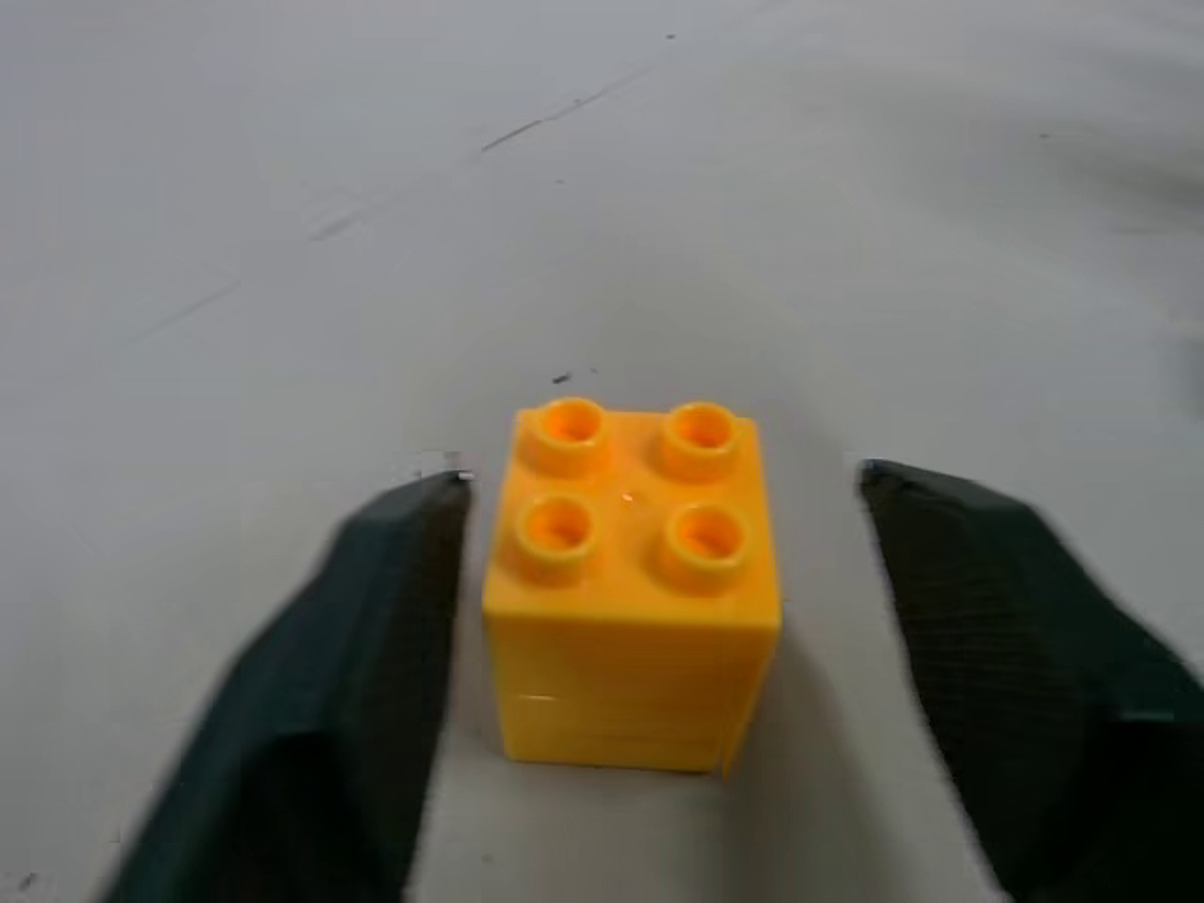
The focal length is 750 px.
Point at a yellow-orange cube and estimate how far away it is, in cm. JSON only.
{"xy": [633, 610], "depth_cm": 7.6}
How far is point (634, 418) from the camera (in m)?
0.09
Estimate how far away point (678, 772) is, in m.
0.10
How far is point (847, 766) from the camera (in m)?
0.09
